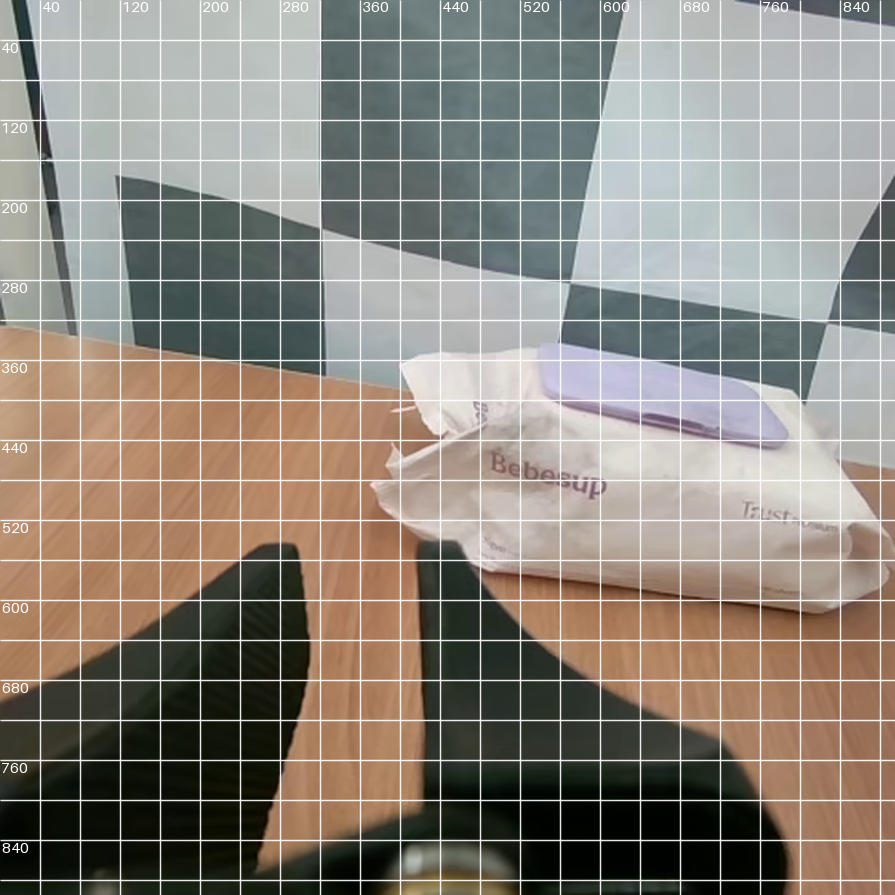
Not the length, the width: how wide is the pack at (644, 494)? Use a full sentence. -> The pack at (644, 494) has a width of 105 millimeters.
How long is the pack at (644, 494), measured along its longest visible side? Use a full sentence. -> In real life, the pack at (644, 494) is about 181 millimeters long.
